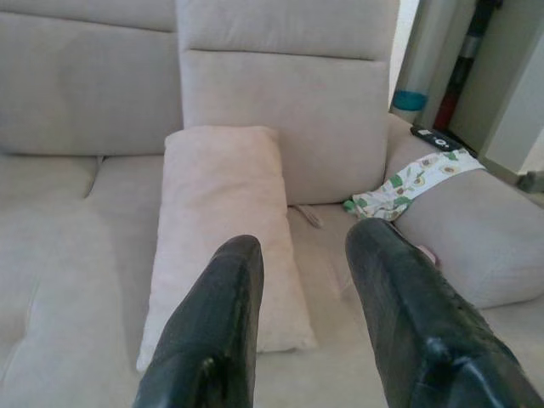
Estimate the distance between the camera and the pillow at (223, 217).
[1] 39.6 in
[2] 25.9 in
2
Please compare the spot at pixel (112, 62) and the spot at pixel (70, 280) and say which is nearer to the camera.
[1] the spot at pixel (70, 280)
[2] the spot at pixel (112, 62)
1
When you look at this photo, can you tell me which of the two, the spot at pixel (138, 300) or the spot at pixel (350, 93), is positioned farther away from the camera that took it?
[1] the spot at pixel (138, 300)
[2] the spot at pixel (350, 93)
2
